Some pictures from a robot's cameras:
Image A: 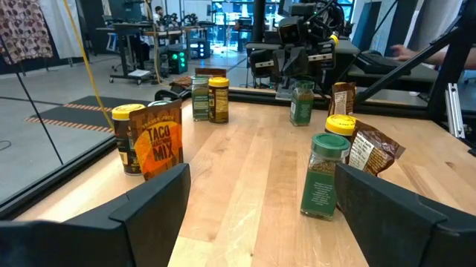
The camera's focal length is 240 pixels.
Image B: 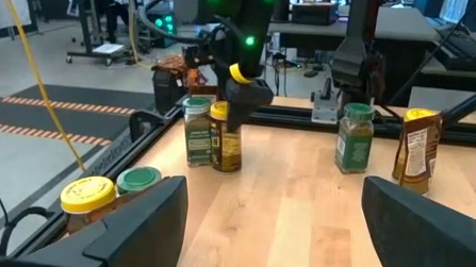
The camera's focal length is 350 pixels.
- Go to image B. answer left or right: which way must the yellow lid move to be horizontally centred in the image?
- right
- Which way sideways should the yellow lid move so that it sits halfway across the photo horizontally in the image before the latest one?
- left
